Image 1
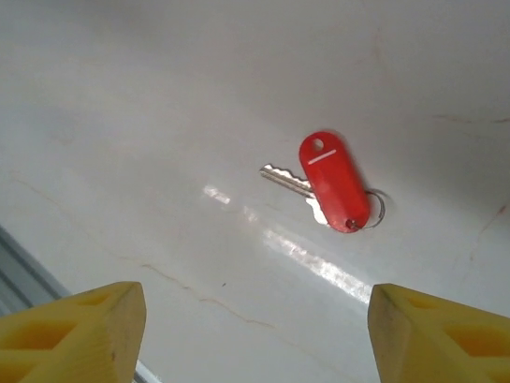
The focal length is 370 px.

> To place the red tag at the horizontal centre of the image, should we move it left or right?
left
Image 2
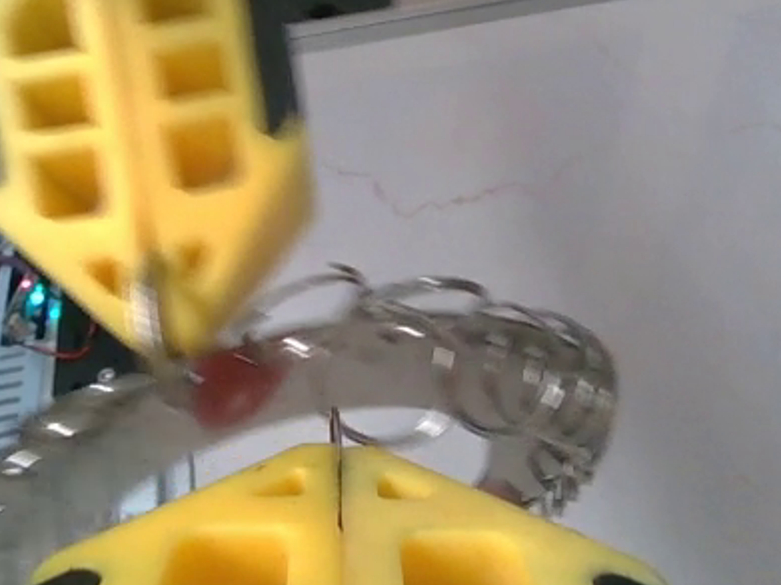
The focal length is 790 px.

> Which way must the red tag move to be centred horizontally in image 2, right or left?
right
